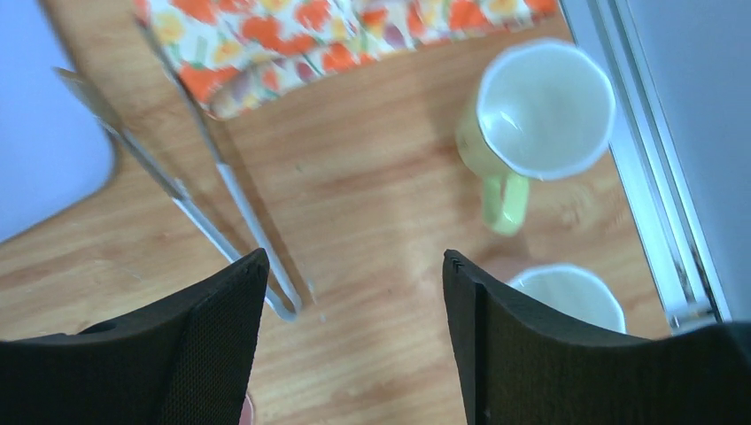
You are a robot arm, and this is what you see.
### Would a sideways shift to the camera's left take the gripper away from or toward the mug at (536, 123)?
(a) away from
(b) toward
(a)

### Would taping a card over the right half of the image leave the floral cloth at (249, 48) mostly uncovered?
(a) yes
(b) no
(a)

